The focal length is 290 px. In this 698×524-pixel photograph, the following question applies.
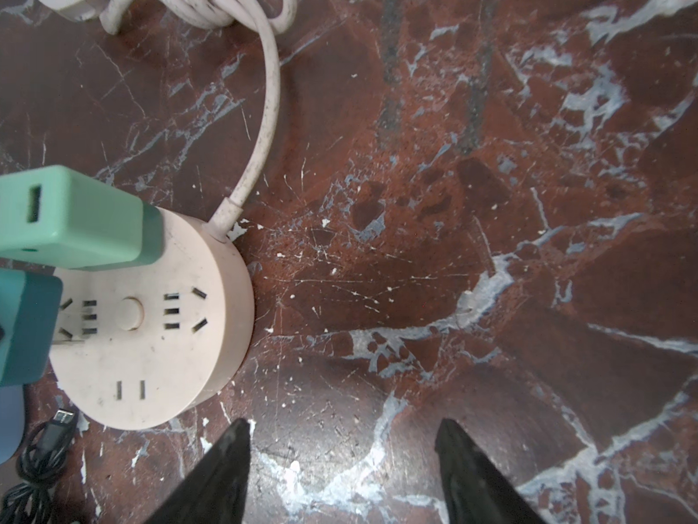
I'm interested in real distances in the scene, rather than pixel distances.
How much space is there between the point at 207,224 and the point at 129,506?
6.17 inches

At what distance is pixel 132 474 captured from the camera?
162 millimetres

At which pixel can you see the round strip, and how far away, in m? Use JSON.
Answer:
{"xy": [148, 363], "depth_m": 0.135}

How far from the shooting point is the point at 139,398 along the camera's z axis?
5.28 inches

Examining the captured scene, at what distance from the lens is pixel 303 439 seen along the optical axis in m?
0.151

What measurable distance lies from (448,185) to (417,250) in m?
0.035

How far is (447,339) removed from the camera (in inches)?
5.70

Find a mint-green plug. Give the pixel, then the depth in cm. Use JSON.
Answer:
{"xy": [59, 217], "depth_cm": 9.3}

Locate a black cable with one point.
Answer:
[39, 453]

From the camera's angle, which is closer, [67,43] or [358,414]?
[358,414]

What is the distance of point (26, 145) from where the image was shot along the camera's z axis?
19.2 cm

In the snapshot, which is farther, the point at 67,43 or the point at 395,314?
the point at 67,43

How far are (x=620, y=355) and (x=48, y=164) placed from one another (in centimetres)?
33.7

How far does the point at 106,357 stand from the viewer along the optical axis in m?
0.138

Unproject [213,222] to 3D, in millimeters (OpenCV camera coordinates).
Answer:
(-69, -19, 147)

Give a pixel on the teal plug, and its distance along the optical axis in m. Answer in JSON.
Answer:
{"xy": [13, 326], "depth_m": 0.105}

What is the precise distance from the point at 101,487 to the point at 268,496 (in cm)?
10.2

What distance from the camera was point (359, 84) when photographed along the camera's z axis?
161mm

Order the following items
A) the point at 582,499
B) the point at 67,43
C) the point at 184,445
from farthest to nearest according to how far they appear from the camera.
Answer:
the point at 67,43, the point at 184,445, the point at 582,499

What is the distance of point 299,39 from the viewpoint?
0.168 meters

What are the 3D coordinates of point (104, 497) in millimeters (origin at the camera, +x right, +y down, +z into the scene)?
(-141, 127, 164)
